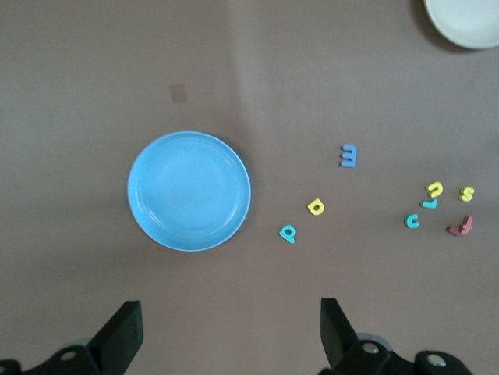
Estimate the vertical offset, in the gripper frame, from the end-effector axis to the blue plate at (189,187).
Up by 1.4 inches.
Give me the side offset to the blue plate, measured from the fingertips.
Left by 3.7 inches.
In gripper-forward terms, how far away is the blue plate from the tips?
13.8 inches.
